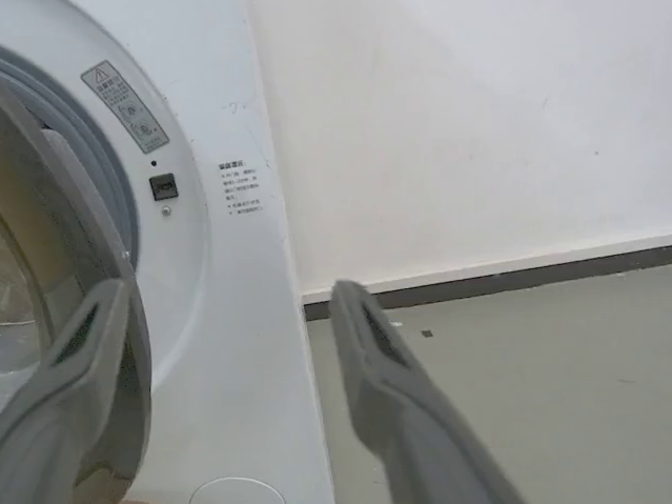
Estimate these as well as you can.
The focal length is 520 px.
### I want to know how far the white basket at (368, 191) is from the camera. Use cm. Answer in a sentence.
The camera can't see the white basket from here.

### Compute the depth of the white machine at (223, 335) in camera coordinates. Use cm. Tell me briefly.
Depth: 48.6cm.

